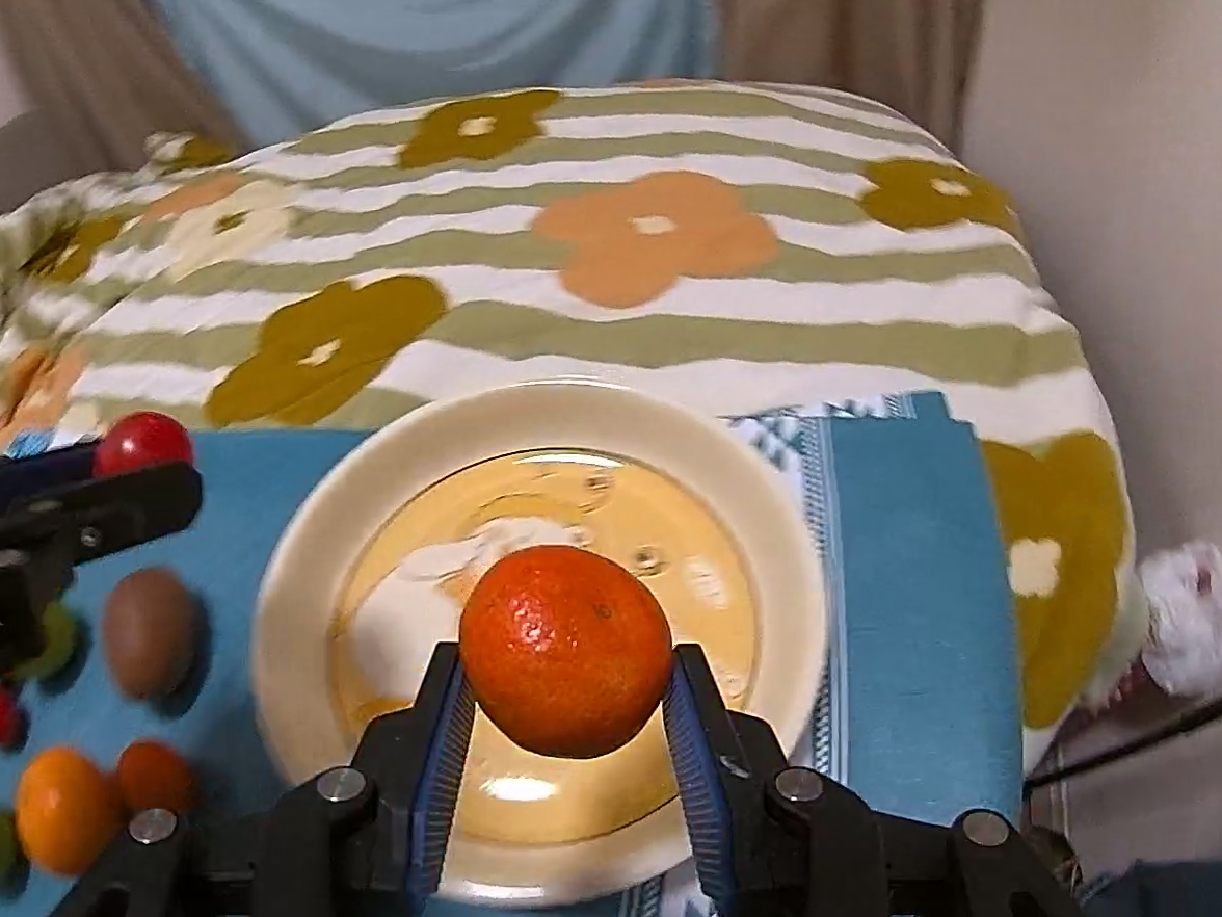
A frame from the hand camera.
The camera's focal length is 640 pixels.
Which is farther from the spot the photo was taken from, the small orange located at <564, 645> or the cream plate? The cream plate
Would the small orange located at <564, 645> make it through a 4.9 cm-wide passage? Yep
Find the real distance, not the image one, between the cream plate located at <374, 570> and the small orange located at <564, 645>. Roughly 17.5 cm
